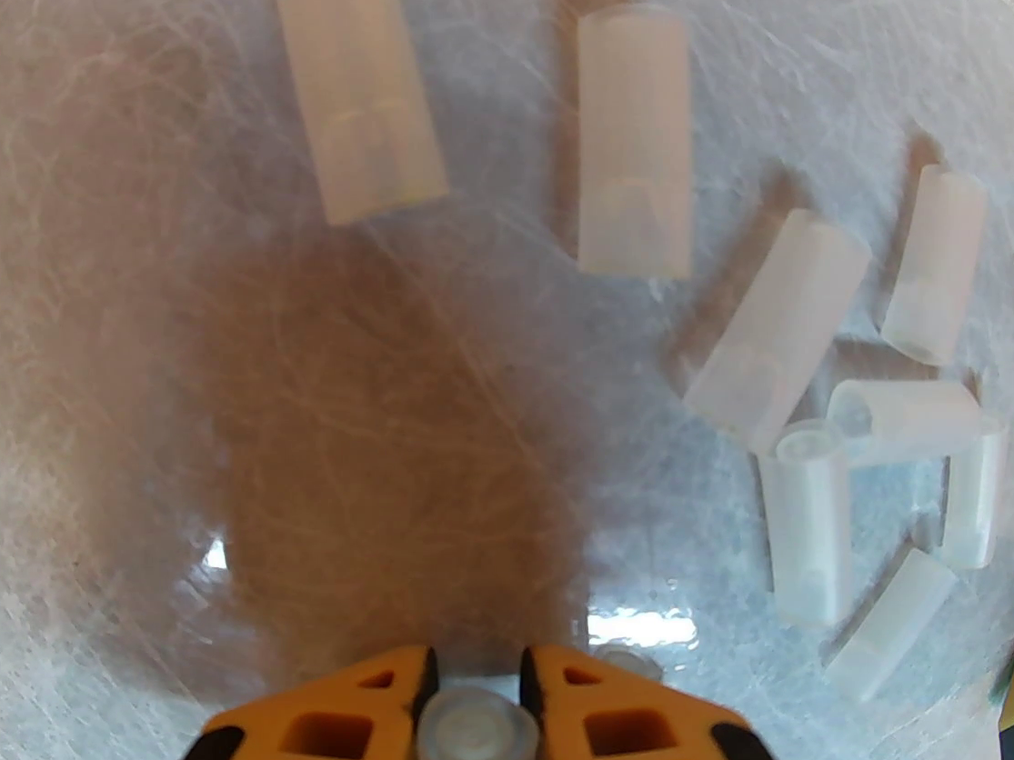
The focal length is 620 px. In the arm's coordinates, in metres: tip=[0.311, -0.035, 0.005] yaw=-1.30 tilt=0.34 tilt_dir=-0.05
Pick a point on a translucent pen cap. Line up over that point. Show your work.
Translucent pen cap: at (351, 52)
Going straight down, the gripper lands at: (430, 636)
Error right in the picture ≈ -0.011 m
Error up in the picture ≈ 0.086 m
Picture right, in the arm's axes = (cos(yaw), sin(yaw)) = (cos(-1.30), sin(-1.30)) = (0.267, -0.964)
Picture up, in the arm's axes = (-sin(yaw), cos(yaw)) = (0.964, 0.267)
Move = error right × picture right + error up × picture up = -0.011 × (0.267, -0.964) + 0.086 × (0.964, 0.267) = (0.080, 0.034) m
Target = tip + move = (0.311, -0.035) + (0.080, 0.034) = (0.391, -0.001) m
Distance to move = √(0.080² + 0.034²) = 0.087 m
Lined up before moving (within 0.02 m)? 0.087 ≥ 0.02, so no
